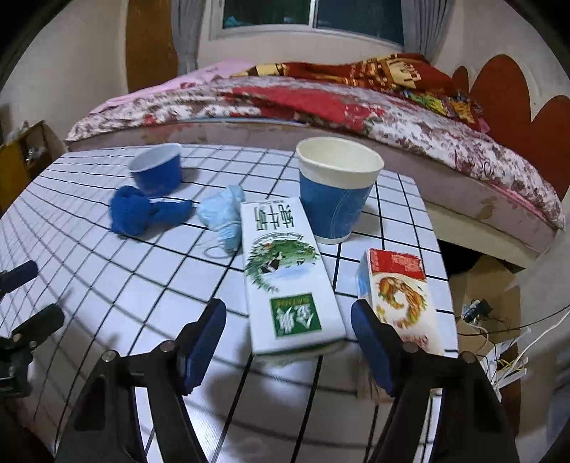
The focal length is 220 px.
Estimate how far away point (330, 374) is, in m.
0.126
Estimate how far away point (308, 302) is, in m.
0.123
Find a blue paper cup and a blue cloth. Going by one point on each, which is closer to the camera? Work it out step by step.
Blue paper cup: at (339, 169), depth ~ 14.8 cm
Blue cloth: at (133, 213), depth ~ 18.4 cm
Compare the depths: 14.8 < 18.4
Answer: blue paper cup
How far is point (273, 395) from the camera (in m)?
0.115
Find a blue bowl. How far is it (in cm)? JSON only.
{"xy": [155, 169], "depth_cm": 22.5}
